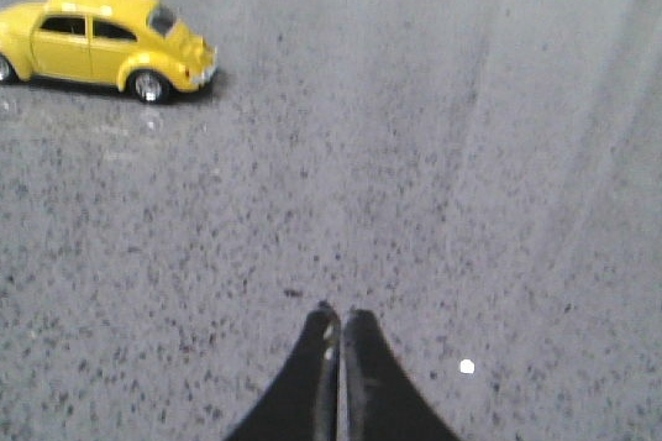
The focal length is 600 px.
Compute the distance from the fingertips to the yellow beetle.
roughly 20.8 cm
